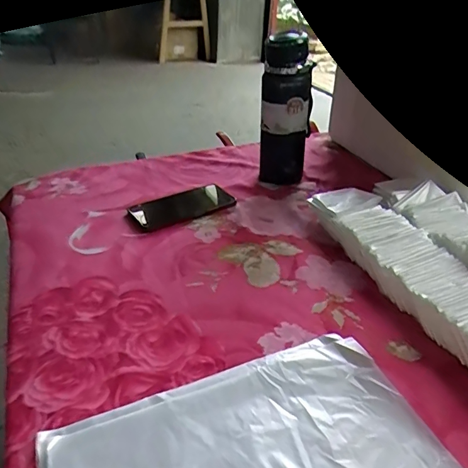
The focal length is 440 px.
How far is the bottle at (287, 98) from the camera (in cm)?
72.2
